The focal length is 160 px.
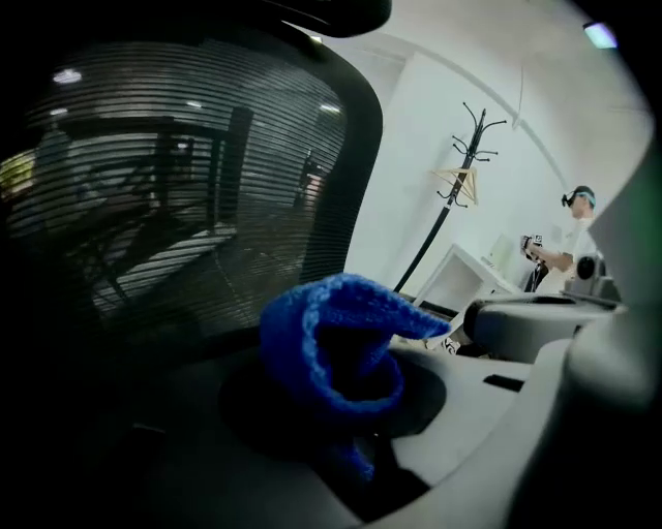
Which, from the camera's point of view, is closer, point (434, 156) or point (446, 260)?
point (434, 156)

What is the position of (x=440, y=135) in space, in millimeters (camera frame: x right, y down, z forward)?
(825, -935, 818)

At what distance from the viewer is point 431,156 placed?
0.906 meters

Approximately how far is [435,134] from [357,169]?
129.5 cm

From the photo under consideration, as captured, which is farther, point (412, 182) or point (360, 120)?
point (412, 182)

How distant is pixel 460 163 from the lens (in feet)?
2.860

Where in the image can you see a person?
(574, 232)

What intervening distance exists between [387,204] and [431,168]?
0.446 m

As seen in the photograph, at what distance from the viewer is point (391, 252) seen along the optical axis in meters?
1.312

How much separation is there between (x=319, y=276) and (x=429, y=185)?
4.213ft

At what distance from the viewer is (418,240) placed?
1218mm

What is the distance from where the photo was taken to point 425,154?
0.910 meters

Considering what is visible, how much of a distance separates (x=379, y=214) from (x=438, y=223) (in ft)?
1.470

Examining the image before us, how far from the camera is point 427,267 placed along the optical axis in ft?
4.323

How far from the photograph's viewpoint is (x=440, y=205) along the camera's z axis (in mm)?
1054

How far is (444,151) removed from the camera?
865mm

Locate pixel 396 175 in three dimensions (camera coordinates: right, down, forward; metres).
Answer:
(0.509, -0.649, 1.026)

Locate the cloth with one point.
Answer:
[331, 346]

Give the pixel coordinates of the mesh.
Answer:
[175,187]
